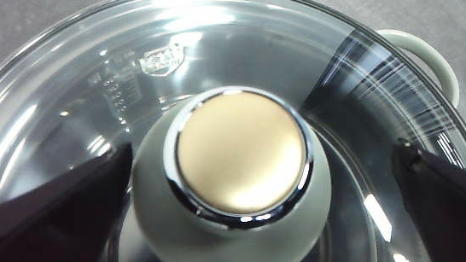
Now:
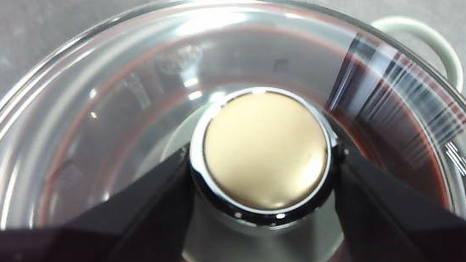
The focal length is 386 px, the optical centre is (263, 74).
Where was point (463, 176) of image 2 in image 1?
moved
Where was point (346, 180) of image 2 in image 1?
on the gripper
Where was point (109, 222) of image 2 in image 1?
on the gripper
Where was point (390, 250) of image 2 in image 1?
on the gripper
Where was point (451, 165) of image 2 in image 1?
moved
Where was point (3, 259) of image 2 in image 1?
on the gripper
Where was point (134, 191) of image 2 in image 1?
on the gripper
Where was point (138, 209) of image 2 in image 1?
on the gripper
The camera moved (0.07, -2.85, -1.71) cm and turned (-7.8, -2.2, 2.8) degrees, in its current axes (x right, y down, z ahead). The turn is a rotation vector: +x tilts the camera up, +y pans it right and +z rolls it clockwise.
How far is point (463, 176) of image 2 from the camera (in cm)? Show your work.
Same point in image 1: it moved, so can't triangulate
Estimated depth ≈ 18.3 cm
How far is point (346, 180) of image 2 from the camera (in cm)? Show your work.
Same point in image 1: it moves with the camera, so can't triangulate
Estimated depth ≈ 10.6 cm
